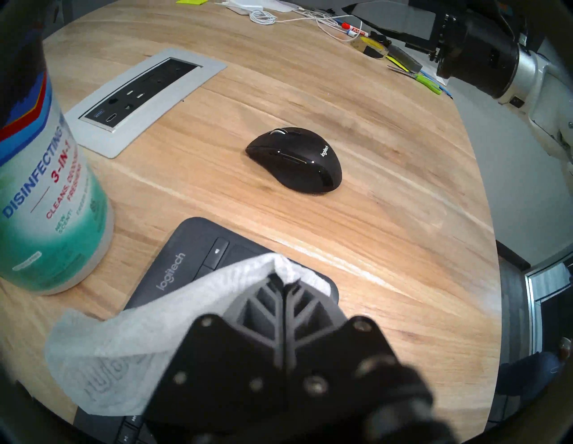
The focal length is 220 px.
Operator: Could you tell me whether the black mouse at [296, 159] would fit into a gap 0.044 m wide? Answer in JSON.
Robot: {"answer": false}
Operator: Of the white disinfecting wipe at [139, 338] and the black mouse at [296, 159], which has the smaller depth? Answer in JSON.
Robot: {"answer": "white disinfecting wipe"}
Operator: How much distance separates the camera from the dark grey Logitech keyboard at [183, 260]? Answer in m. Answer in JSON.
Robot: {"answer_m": 0.149}
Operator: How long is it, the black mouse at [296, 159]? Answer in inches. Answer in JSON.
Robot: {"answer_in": 3.7}
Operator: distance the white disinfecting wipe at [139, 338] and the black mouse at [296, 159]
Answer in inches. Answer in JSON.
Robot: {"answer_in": 7.3}
